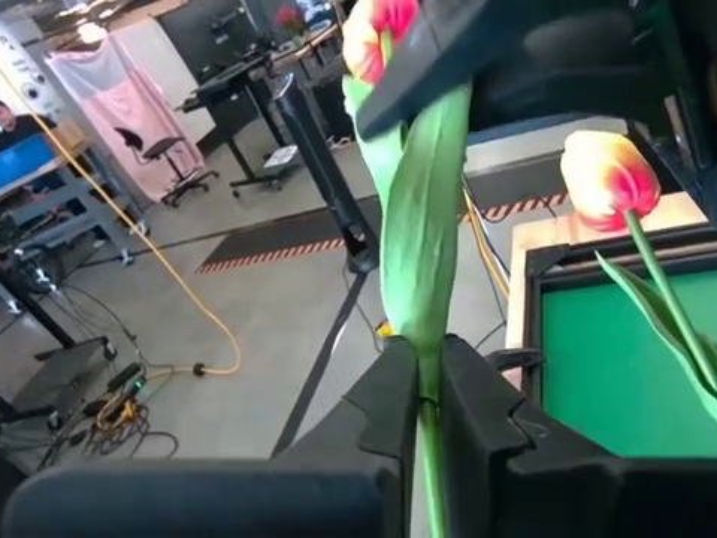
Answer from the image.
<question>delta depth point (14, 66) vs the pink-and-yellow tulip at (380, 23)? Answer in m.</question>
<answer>4.09 metres, approximately.</answer>
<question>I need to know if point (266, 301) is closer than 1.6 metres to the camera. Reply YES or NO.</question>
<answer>NO</answer>
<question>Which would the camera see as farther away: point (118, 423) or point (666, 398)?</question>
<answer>Point (118, 423) is the farther one.</answer>
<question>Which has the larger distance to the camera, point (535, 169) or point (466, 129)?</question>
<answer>That's point (535, 169).</answer>
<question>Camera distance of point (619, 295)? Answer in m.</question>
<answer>Around 0.58 metres.</answer>
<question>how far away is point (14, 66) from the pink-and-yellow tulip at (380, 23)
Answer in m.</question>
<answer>5.32 metres or so.</answer>
